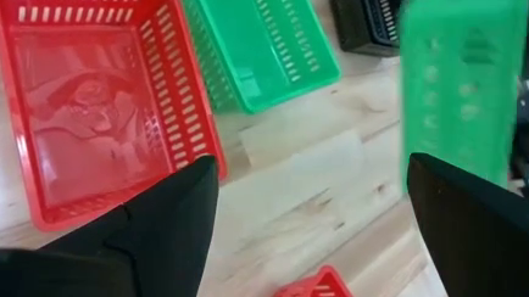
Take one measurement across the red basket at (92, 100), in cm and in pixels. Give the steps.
True size ~ 11.2 cm
Opposite edges: (7, 99), (193, 53)
Size in the image = sqrt((193 - 7)**2 + (99 - 53)**2) = 192 px
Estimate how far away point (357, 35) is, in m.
0.453
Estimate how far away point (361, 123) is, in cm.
45.0
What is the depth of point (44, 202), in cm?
23.2
